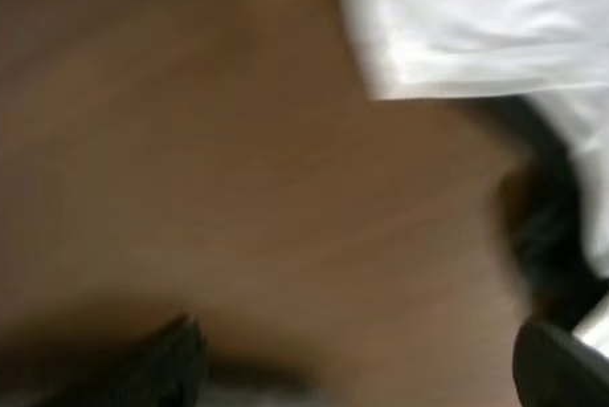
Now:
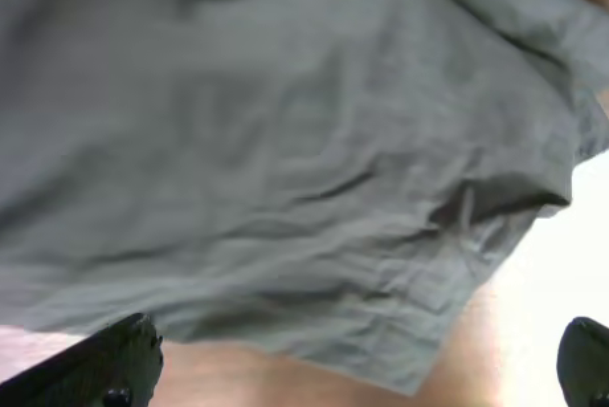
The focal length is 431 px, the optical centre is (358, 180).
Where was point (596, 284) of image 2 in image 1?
out of view
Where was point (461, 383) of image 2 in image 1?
out of view
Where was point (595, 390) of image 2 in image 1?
on the gripper
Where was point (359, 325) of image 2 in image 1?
out of view
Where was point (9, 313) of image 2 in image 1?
out of view
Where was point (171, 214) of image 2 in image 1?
out of view
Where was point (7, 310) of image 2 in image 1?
out of view
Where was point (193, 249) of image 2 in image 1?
out of view
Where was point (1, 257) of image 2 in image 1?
out of view
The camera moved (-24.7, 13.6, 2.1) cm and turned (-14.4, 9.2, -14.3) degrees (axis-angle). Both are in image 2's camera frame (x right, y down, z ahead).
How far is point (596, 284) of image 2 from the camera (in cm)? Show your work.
Match in image 1: out of view, so can't triangulate
Depth by eye: about 33.2 cm
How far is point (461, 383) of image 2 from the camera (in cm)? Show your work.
Match in image 1: out of view, so can't triangulate
Depth by eye: about 37.4 cm
